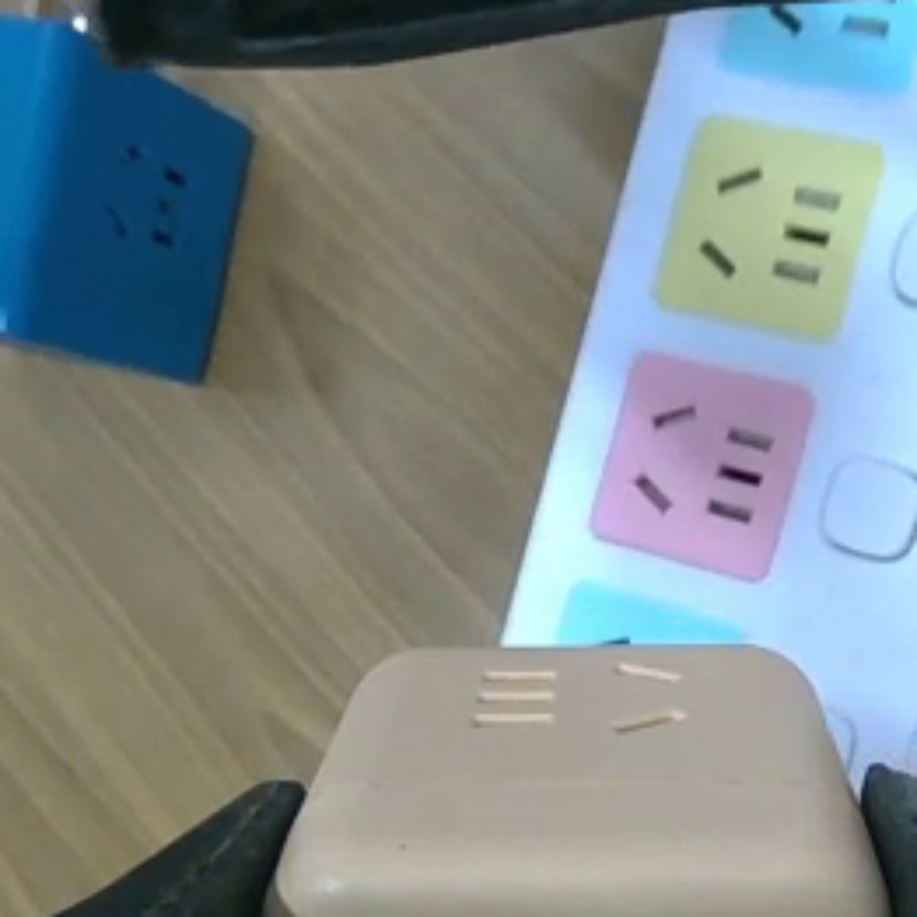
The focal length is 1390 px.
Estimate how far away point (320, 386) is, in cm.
29.7
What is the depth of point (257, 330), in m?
0.30
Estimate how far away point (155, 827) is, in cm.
31.3
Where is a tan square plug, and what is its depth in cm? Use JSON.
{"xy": [579, 908], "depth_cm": 11.7}
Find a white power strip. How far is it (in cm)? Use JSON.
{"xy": [866, 180], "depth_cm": 22.6}
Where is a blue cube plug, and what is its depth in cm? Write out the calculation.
Location: (26, 190)
Endpoints: (2, 337), (59, 23)
Span in pixels = √((59 - 2)² + (337 - 23)²) = 319 px
Actual span ≈ 5.8 cm
Depth = focal length × actual span / span in pixels = 1390 × 5.8 / 319 = 25.3 cm
